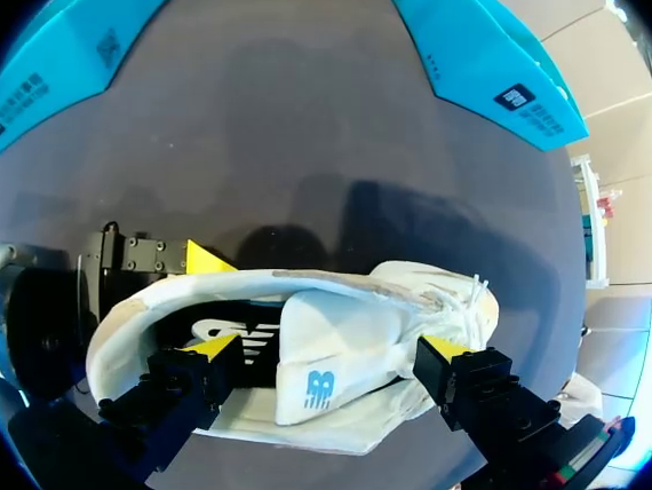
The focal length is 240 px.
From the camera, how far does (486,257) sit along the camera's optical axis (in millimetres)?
246

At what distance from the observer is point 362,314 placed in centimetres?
10.8

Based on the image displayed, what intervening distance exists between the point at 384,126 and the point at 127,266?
25.0 centimetres

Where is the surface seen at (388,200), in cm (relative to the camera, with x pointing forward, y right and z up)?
(21.3, 5.7, 4.0)

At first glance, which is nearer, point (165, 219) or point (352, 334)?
point (352, 334)

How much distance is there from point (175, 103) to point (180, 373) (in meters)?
0.227

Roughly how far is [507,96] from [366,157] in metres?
0.244

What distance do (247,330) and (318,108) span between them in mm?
198

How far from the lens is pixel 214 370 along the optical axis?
7.7 centimetres

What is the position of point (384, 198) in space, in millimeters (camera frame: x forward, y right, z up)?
(212, 53, 42)

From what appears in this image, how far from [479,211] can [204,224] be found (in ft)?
0.961

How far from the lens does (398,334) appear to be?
0.114 metres

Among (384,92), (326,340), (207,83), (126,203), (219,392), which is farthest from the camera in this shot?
(384,92)

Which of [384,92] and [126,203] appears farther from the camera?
[384,92]

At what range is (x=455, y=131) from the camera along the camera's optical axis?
0.251m

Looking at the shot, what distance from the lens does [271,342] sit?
13.8 centimetres

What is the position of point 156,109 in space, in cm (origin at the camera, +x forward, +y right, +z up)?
(16.0, -16.3, 13.1)

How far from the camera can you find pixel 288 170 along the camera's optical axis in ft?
0.626

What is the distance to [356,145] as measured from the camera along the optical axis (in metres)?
0.209

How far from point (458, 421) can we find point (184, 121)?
26.8cm

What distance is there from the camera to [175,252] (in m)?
0.121

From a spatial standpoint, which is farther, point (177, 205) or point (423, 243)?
point (423, 243)

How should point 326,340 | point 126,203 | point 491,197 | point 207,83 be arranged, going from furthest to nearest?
point 491,197, point 207,83, point 126,203, point 326,340
